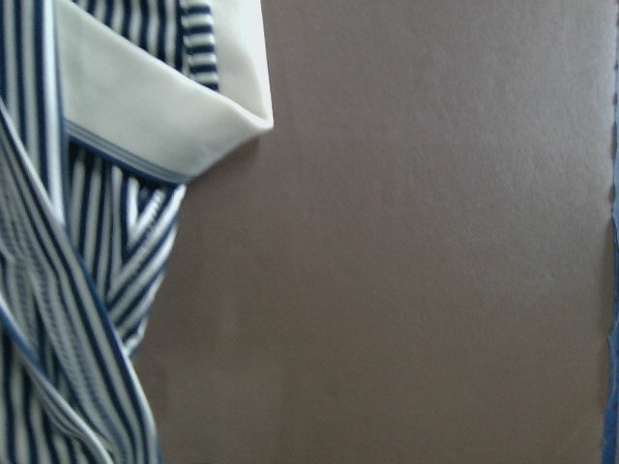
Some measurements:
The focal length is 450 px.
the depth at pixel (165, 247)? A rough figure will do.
About 7 inches
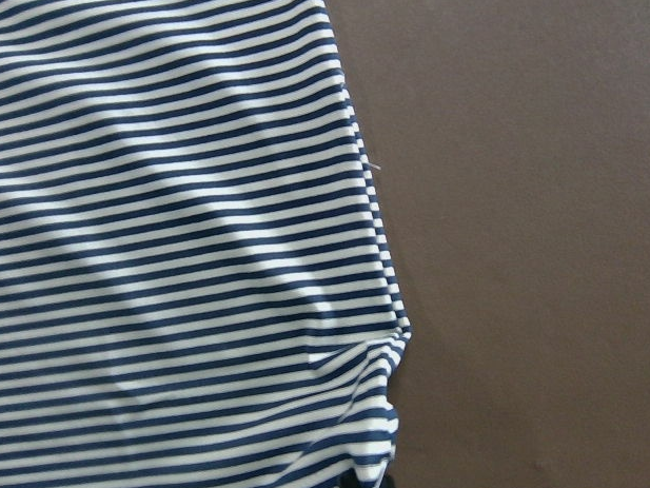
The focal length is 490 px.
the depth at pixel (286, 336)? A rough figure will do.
About 7 inches
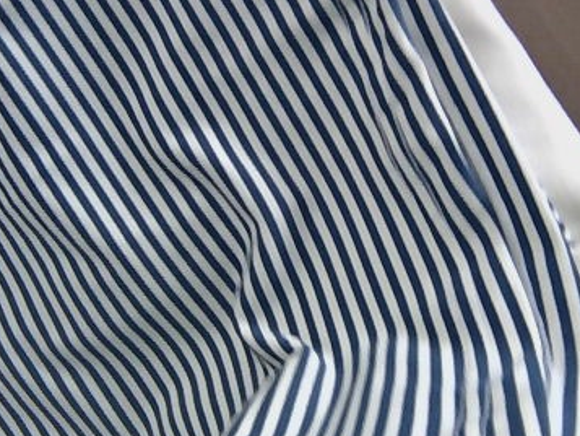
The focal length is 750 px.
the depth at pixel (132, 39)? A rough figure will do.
About 10 inches
